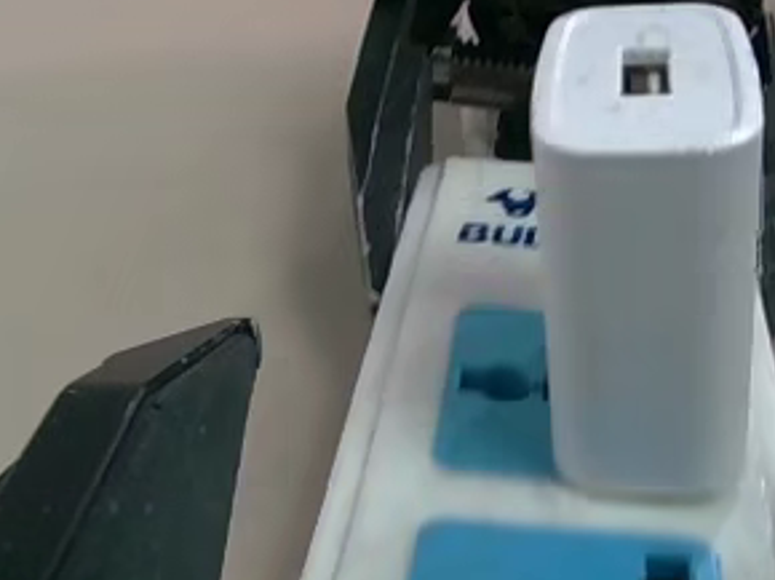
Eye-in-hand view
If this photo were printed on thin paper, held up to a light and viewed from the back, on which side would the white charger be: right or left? left
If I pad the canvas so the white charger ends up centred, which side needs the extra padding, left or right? right
